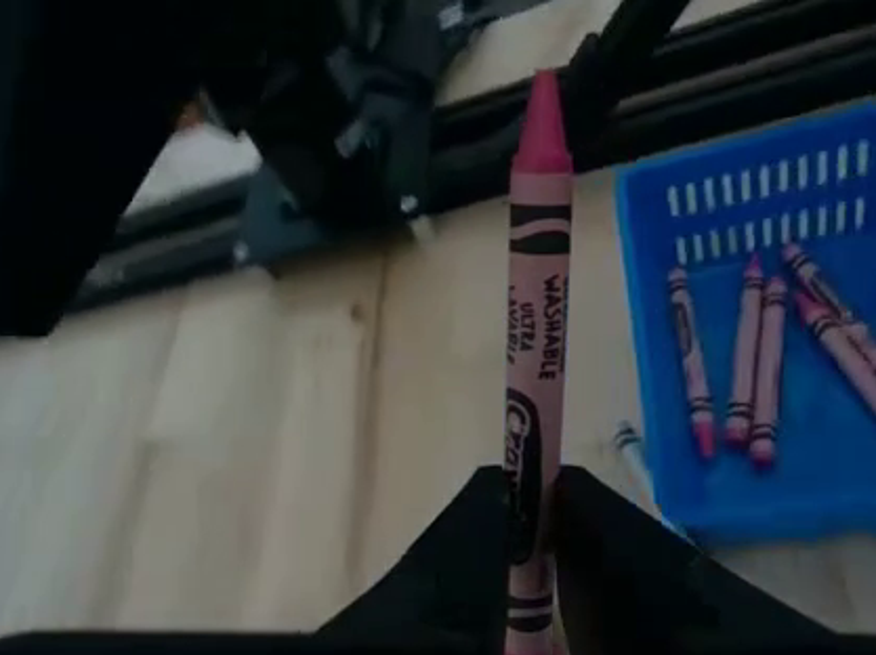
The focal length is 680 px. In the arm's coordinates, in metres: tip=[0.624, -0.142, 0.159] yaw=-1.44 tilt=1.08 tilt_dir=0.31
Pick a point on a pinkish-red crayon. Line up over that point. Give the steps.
Pinkish-red crayon: at (532, 276)
Where the gripper would land: (536, 502)
Offset right in the image ≈ 0.009 m
Offset up in the image ≈ 0.014 m
Image right, in the arm's axes = (cos(yaw), sin(yaw)) = (cos(-1.44), sin(-1.44)) = (0.130, -0.991)
Image up, in the arm's axes = (-sin(yaw), cos(yaw)) = (0.991, 0.130)
Move = offset right × image right + offset up × image up = 0.009 × (0.130, -0.991) + 0.014 × (0.991, 0.130) = (0.015, -0.007) m
Target = tip + move = (0.624, -0.142) + (0.015, -0.007) = (0.639, -0.149) m
Length of the move = √(0.015² + (-0.007)²) = 0.017 m
Already lined up (within 0.02 m)? 0.017 < 0.02, so yes
